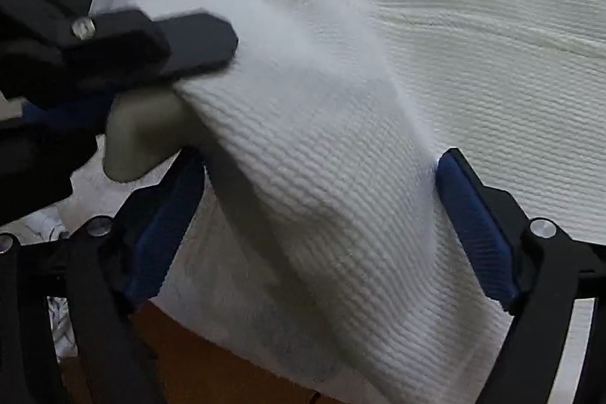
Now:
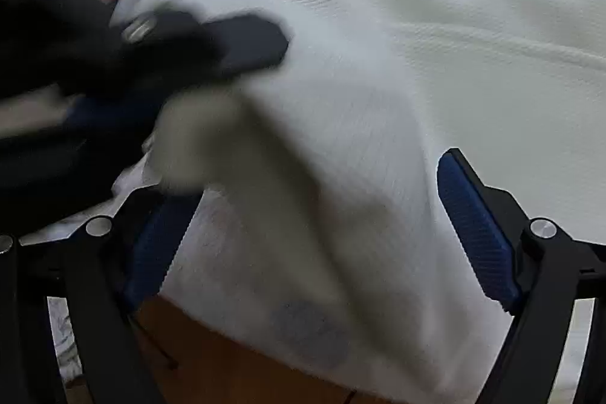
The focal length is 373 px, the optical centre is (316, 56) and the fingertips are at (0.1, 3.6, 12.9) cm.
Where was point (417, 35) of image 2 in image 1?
[424, 23]
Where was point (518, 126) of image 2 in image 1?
[534, 122]
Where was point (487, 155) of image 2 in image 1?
[498, 154]
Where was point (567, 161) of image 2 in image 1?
[585, 161]
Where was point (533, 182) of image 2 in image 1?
[548, 183]
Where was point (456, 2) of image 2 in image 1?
out of view
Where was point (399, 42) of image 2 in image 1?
[406, 29]
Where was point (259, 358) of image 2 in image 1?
[242, 363]
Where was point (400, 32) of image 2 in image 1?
[406, 18]
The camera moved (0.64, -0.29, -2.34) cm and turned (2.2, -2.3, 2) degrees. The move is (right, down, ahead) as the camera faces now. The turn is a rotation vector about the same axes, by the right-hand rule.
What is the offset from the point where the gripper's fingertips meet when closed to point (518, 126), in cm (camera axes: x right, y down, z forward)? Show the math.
In image 1: (534, 122)
Lens distortion: too large to triangulate
Estimated depth ≈ 17.3 cm
Right of the camera ≈ 10.7 cm
Down from the camera ≈ 3.7 cm
Offset = (right, down, depth) - fingertips = (10.7, 3.7, 17.3) - (0.1, 3.6, 12.9) = (10.6, 0.1, 4.4) cm
Between the fingers? no
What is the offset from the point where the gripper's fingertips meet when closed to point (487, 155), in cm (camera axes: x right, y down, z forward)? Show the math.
In image 1: (498, 154)
Lens distortion: too large to triangulate
Estimated depth ≈ 17.6 cm
Right of the camera ≈ 9.0 cm
Down from the camera ≈ 5.2 cm
Offset = (right, down, depth) - fingertips = (9.0, 5.2, 17.6) - (0.1, 3.6, 12.9) = (8.9, 1.6, 4.7) cm
Between the fingers? no
